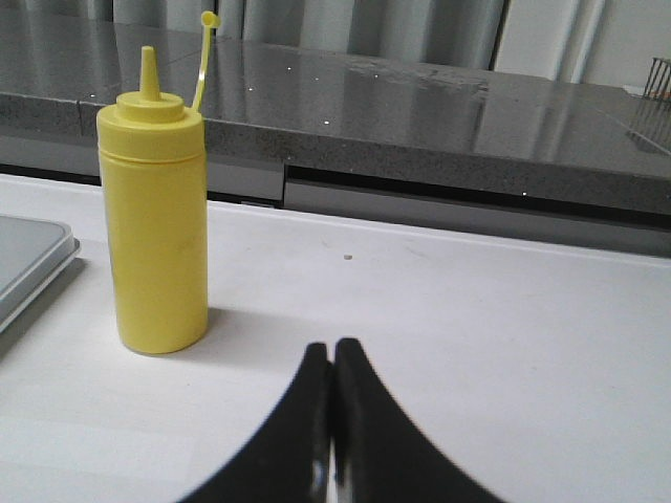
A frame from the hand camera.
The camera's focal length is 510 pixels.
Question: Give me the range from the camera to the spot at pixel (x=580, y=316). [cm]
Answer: 46.0cm

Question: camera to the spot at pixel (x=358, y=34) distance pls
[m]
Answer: 1.102m

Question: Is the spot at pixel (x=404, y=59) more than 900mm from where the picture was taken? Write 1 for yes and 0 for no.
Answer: 1

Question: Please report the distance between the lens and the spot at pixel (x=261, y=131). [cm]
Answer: 54.7cm

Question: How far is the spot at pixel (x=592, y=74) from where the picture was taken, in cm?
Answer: 107.1cm

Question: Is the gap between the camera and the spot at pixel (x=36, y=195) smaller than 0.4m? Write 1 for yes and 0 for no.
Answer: 0

